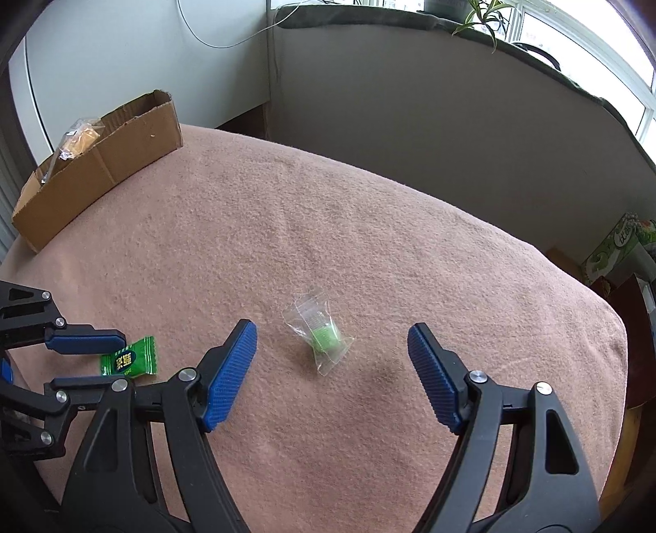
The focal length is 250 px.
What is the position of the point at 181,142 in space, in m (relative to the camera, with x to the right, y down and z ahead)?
(-0.179, -0.141, 0.242)

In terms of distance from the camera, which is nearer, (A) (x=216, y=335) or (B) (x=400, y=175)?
(A) (x=216, y=335)

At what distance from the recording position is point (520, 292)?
14.6 centimetres

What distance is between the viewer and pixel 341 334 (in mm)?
123

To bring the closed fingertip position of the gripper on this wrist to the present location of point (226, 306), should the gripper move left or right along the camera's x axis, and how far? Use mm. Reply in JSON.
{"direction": "left", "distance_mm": 61}

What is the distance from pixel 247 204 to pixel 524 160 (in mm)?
605

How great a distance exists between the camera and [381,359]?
0.12 meters

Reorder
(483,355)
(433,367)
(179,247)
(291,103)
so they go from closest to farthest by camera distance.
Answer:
(433,367), (483,355), (179,247), (291,103)

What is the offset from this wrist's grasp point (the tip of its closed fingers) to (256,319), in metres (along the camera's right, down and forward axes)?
(-0.042, -0.003, 0.003)

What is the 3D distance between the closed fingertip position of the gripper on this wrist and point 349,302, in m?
0.02

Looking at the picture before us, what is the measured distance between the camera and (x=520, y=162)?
1.442 feet

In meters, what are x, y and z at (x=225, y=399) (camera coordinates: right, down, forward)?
(-0.037, 0.050, 0.074)

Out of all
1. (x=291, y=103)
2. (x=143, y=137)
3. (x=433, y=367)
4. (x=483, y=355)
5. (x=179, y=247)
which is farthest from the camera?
(x=291, y=103)

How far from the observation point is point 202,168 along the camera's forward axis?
21.6cm

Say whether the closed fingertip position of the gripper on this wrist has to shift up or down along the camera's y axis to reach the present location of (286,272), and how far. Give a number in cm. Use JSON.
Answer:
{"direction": "up", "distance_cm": 2.9}

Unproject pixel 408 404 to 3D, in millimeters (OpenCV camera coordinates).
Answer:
(39, 73, 108)

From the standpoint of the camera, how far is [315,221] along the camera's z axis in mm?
177

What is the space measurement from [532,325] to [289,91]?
2.536 feet

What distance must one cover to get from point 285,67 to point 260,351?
0.74 m

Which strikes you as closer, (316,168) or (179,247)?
(179,247)

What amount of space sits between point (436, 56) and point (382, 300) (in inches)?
21.66

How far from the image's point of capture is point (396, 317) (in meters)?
0.14

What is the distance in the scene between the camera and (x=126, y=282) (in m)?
0.14

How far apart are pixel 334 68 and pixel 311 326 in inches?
25.44

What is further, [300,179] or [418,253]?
[300,179]

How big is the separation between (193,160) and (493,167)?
2.014ft

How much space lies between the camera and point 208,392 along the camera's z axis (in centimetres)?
6.5
